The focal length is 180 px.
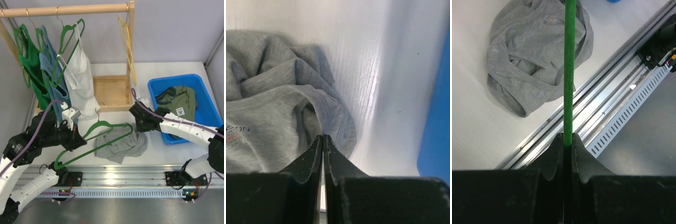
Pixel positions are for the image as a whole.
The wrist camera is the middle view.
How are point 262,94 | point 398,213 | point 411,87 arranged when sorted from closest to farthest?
1. point 398,213
2. point 262,94
3. point 411,87

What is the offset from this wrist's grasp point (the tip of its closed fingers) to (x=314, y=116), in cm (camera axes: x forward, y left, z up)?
(3.5, 1.1, 1.7)

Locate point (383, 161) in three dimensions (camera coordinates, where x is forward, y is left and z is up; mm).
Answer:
(247, -60, -66)

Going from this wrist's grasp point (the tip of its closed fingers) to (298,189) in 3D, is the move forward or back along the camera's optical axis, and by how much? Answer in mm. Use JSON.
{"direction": "back", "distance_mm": 110}

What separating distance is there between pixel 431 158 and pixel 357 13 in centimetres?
16.7

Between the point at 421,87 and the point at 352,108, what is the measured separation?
0.083m

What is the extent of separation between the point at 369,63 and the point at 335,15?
62mm

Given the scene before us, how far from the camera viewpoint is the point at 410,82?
0.213 metres

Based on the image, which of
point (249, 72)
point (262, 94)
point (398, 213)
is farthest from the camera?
point (249, 72)

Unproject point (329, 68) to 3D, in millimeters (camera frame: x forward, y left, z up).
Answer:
(203, 10, 48)

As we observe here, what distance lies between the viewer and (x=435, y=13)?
0.623 ft

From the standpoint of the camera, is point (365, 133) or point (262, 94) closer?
point (262, 94)

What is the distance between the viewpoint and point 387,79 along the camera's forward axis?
211mm

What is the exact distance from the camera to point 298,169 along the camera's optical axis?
79mm

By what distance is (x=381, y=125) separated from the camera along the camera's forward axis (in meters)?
0.230

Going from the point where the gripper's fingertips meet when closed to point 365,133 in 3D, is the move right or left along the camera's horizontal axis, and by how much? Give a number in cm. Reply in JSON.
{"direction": "right", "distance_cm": 4.7}

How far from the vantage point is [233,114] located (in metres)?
0.154

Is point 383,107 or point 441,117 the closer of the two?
point 441,117

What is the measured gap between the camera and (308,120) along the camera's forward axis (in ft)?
0.601

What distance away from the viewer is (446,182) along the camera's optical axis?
0.481 feet

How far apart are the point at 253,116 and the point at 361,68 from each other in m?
0.124

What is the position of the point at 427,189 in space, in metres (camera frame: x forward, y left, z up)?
(0.033, -0.016, -0.014)

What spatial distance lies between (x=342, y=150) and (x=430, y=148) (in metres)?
0.095

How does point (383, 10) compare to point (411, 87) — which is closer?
point (383, 10)

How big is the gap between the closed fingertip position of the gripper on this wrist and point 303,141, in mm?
38

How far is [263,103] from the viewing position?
159mm

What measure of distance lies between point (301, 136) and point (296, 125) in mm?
14
